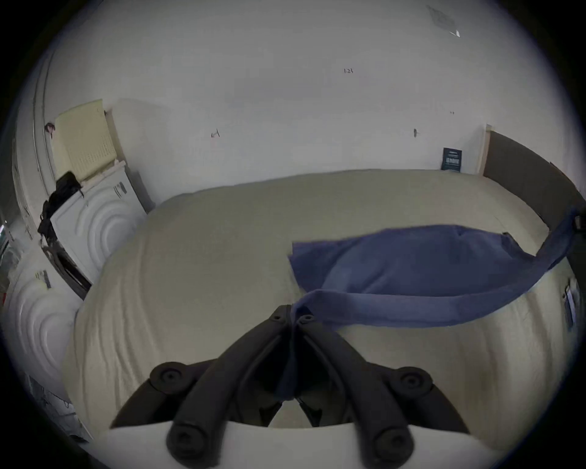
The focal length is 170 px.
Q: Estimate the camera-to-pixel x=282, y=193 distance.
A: 61.2cm
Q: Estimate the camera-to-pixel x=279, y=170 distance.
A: 79.4cm
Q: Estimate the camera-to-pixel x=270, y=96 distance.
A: 57.5cm
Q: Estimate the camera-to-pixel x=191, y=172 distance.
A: 79.4cm
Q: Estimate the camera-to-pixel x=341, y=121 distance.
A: 63.9cm
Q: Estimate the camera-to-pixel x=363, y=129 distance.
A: 65.0cm
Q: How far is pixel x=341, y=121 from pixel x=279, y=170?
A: 37.3cm
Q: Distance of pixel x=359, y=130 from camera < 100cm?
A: yes
